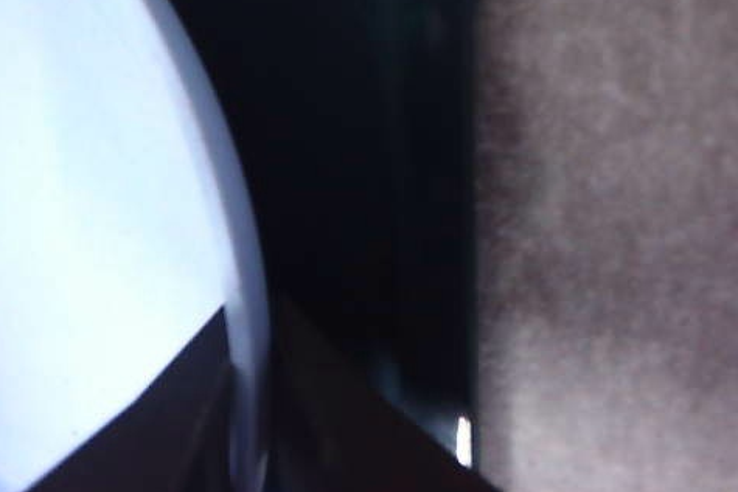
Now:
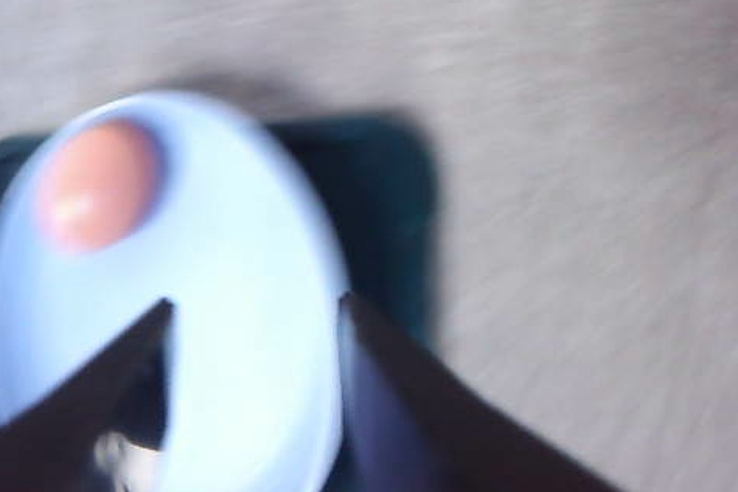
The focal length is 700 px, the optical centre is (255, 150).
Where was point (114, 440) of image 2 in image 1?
on the gripper
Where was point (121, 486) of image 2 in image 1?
on the gripper
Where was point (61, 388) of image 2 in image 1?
on the gripper
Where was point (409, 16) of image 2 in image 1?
out of view
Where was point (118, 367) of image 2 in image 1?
on the gripper
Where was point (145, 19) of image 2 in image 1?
out of view
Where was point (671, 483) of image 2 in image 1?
out of view
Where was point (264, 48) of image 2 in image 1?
out of view
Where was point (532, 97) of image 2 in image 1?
out of view
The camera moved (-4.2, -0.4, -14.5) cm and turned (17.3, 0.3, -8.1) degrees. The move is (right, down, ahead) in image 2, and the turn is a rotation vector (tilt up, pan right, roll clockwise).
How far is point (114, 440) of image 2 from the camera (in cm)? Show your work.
Same point in image 1: it moves with the camera, so can't triangulate
Estimated depth ~ 8.1 cm
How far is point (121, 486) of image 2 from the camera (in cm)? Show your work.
Same point in image 1: it moves with the camera, so can't triangulate
Estimated depth ~ 8.6 cm
